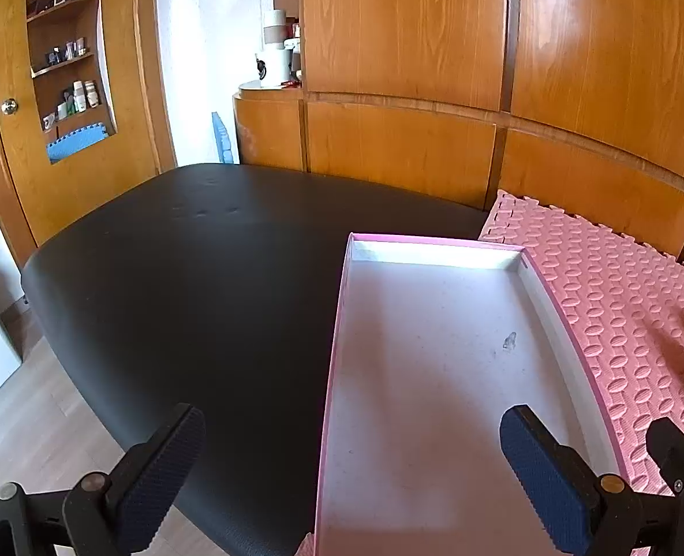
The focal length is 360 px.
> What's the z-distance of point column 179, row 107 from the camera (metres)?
Depth: 1.530 m.
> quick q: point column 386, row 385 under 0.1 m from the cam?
Nope.
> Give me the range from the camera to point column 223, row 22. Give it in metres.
Close to 1.139 m.
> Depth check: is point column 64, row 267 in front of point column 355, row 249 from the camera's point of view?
Nope.
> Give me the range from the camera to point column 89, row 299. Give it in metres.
Depth: 0.401 m.
